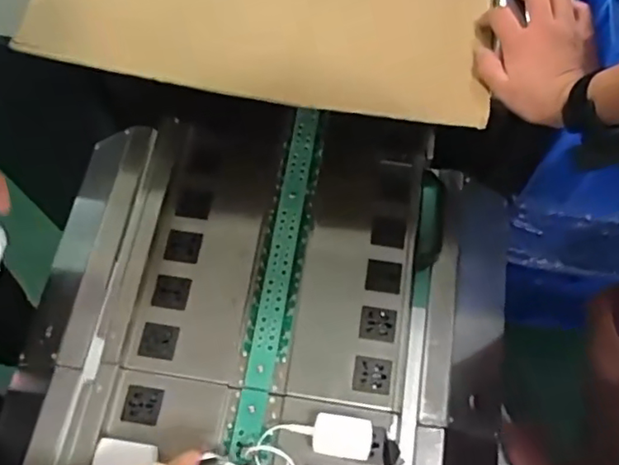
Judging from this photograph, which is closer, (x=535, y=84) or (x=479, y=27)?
(x=535, y=84)

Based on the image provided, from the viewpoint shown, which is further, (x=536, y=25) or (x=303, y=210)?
(x=303, y=210)

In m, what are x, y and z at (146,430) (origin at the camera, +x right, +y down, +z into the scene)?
(-0.179, 0.218, 0.640)

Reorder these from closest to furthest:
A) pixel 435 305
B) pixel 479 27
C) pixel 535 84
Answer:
pixel 535 84
pixel 479 27
pixel 435 305

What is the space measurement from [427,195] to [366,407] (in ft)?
0.93

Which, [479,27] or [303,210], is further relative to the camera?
[303,210]

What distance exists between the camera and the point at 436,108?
2.056 feet

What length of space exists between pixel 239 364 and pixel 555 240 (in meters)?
0.53

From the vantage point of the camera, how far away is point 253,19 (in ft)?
2.32

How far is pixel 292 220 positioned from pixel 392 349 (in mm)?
199

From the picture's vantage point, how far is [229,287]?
27.96 inches

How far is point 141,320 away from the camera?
26.96 inches

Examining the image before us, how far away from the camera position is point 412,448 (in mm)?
645

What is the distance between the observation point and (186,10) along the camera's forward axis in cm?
70.3

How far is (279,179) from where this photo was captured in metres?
0.77

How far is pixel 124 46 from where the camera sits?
2.112 ft

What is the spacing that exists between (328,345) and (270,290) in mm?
95

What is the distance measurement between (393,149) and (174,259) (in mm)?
328

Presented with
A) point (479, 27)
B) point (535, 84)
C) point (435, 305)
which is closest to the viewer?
point (535, 84)

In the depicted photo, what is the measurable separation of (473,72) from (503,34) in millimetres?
50

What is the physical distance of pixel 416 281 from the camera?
0.72 meters

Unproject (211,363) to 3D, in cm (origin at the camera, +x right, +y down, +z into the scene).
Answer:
(-11.3, 15.2, 67.5)

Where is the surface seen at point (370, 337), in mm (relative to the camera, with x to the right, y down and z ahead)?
(71, 123, 681)
